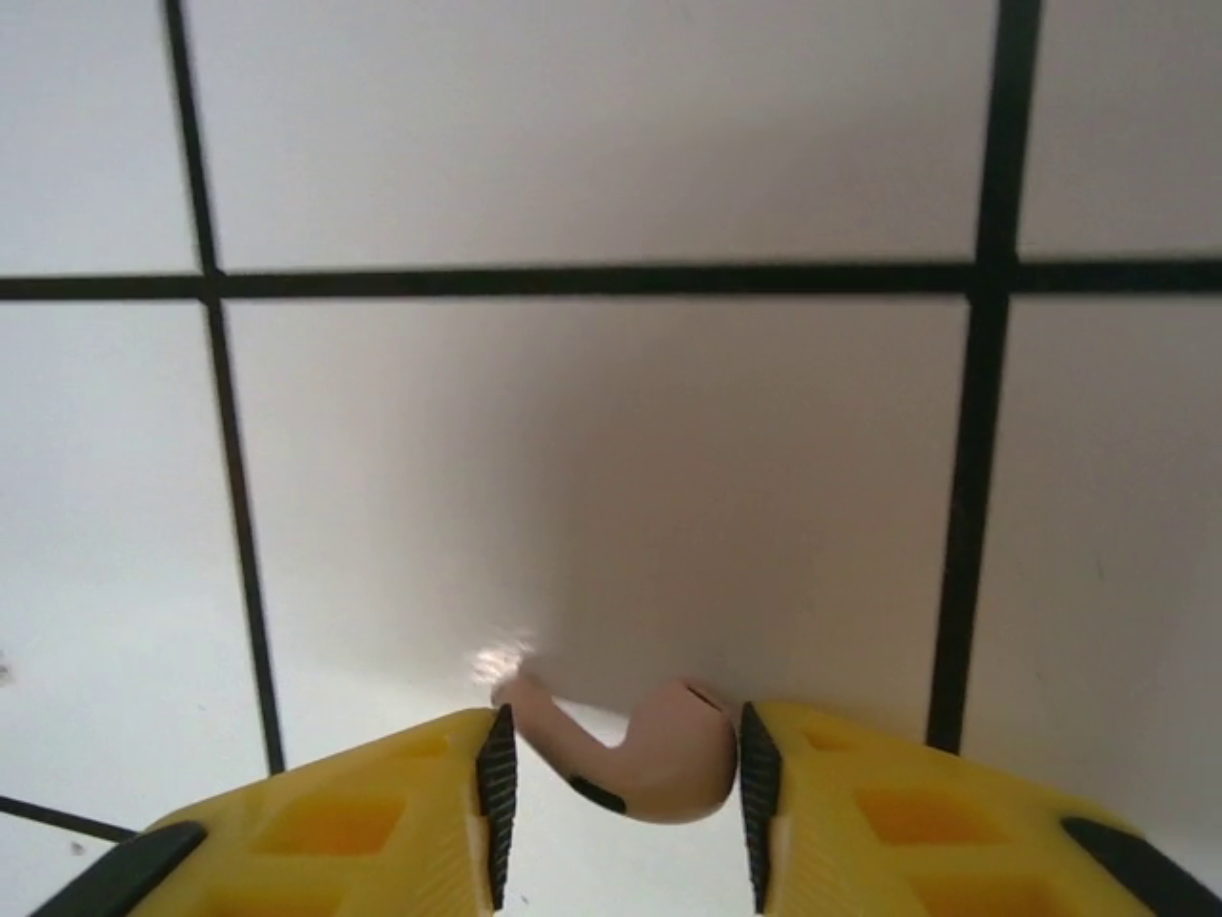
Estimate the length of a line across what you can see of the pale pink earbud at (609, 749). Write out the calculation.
Actual size ≈ 2.7 cm
Edges: (531, 746), (735, 754)
Size in pixels = sqrt((735 - 531)^2 + (754 - 746)^2) = 204 px
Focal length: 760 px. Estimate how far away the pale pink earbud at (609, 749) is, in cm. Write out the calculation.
Distance = focal length * actual size / size in pixels = 760 * 2.7 / 204 = 10.1 cm
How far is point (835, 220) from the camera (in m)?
0.079
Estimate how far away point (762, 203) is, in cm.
8.1
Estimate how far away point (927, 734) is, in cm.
9.0
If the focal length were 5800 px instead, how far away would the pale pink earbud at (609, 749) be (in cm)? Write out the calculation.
Distance = focal length * actual size / size in pixels = 5800 * 2.7 / 204 = 76.8 cm
